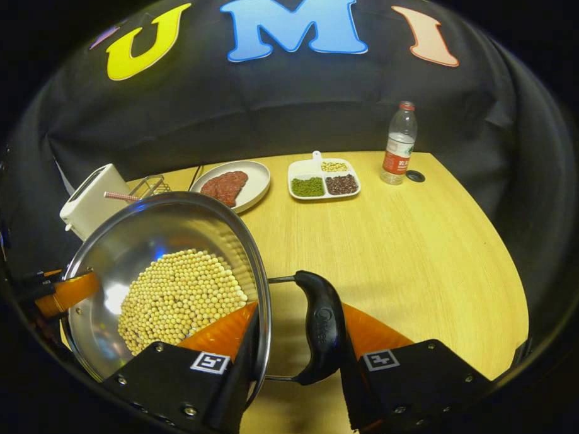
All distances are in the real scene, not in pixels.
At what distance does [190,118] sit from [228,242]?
1.666ft

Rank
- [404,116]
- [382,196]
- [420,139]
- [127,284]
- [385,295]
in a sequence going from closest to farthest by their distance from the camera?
1. [127,284]
2. [385,295]
3. [404,116]
4. [382,196]
5. [420,139]

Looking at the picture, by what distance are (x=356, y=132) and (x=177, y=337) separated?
63.0 cm

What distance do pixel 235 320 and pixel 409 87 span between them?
64.9cm

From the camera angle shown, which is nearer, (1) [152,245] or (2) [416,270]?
(1) [152,245]

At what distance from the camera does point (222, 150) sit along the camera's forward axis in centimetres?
57.0

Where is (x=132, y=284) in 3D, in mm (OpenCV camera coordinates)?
(-197, 94, 183)

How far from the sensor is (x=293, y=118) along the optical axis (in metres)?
0.493

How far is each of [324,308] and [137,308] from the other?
21.1 centimetres

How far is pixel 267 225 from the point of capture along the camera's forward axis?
15.64 inches

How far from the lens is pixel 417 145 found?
20.30 inches

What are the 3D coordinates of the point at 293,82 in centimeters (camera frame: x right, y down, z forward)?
(0.8, -38.7, 40.4)

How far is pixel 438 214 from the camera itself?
0.350 meters

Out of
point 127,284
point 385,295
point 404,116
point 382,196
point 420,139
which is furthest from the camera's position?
point 420,139

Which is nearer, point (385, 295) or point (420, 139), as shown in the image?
point (385, 295)

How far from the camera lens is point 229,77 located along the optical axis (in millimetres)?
382

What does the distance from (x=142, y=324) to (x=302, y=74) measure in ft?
2.021

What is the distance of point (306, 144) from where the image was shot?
55.8 centimetres

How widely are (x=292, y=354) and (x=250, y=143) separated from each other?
1.915 feet

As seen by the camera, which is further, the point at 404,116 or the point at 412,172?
the point at 412,172

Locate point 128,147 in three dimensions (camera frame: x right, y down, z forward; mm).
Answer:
(-541, -272, 479)

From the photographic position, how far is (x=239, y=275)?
0.177 m

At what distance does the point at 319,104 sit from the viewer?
1.491 ft
